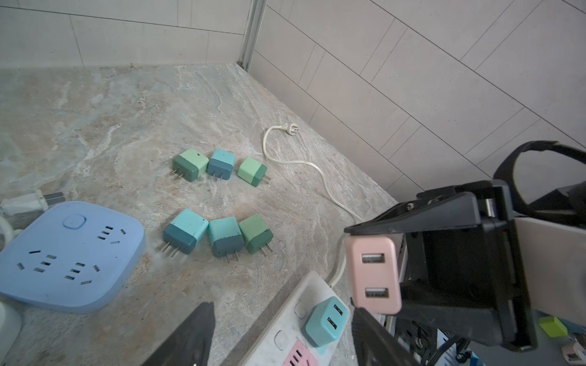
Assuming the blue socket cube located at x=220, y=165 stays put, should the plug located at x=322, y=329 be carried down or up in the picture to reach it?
Up
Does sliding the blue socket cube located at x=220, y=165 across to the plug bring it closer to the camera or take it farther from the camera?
Closer
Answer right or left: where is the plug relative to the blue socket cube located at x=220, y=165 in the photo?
Right
